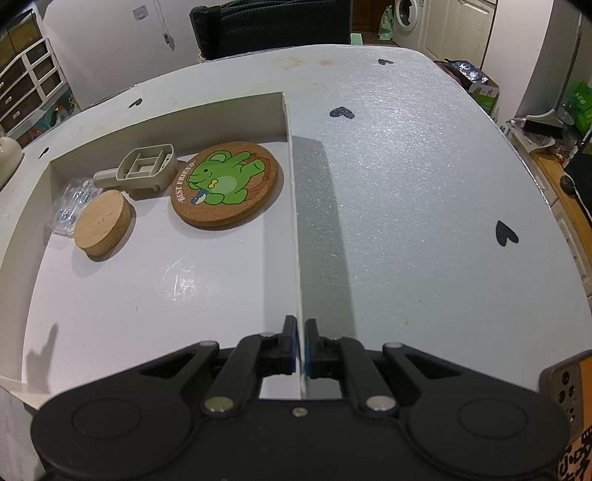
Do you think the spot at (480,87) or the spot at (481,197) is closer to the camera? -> spot at (481,197)
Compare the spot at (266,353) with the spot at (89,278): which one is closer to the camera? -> spot at (266,353)
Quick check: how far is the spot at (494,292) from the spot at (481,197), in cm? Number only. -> 9.3
